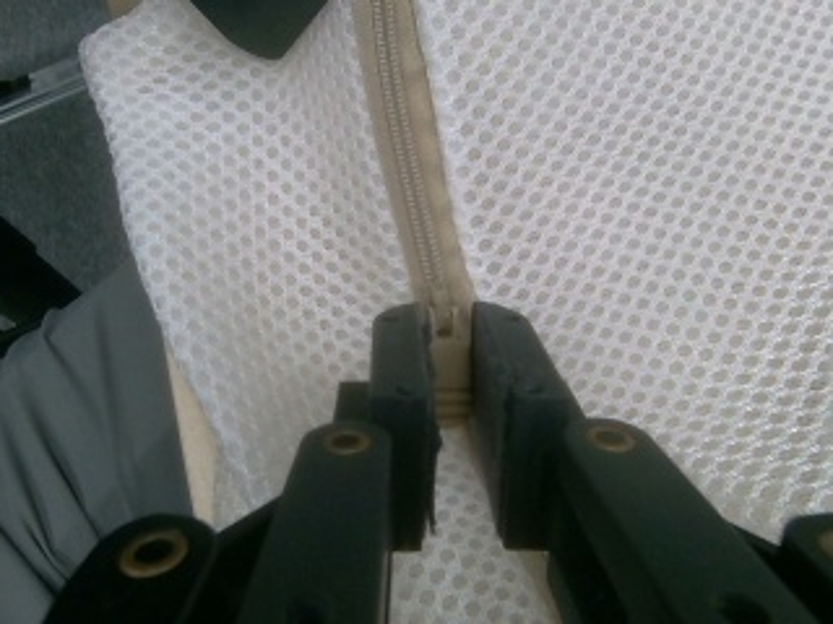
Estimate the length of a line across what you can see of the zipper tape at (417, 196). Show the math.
True size ≈ 1.2 cm
Opposite edges: (394, 214), (452, 202)
Apparent size = sqrt((452 - 394)^2 + (214 - 202)^2) = 59 px
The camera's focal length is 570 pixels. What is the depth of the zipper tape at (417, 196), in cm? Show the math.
Distance = focal length * true size / apparent size = 570 * 1.2 / 59 = 11.6 cm
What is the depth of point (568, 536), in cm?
6.8
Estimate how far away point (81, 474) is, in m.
0.211
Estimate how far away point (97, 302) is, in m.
0.233
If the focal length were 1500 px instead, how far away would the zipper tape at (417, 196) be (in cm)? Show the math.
Distance = focal length * true size / apparent size = 1500 * 1.2 / 59 = 30.5 cm
